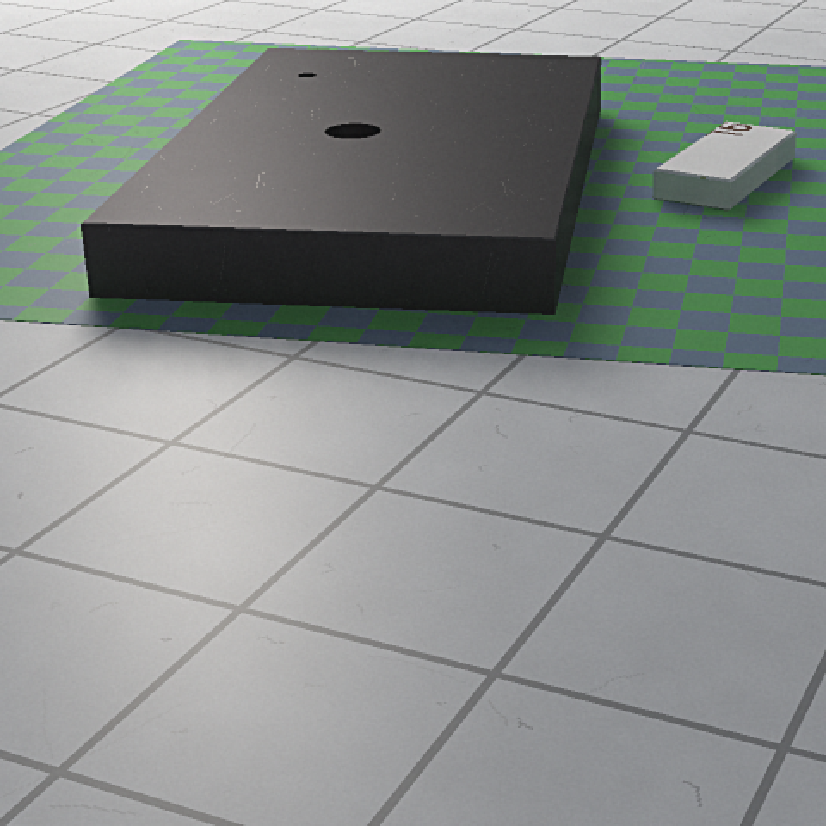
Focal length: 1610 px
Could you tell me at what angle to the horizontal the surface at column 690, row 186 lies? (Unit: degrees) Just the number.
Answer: 90
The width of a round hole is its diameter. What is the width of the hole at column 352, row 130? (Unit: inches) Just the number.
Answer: 0.7
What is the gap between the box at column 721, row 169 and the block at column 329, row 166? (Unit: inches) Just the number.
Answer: 0.9
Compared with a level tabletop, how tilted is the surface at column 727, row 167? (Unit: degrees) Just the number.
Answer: 1
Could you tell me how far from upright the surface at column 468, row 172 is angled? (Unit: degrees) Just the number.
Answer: 90
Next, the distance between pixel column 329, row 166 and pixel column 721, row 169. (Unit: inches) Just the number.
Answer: 4.9
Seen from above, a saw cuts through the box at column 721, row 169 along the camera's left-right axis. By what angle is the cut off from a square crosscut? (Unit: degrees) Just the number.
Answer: 32
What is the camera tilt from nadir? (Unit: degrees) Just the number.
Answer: 64
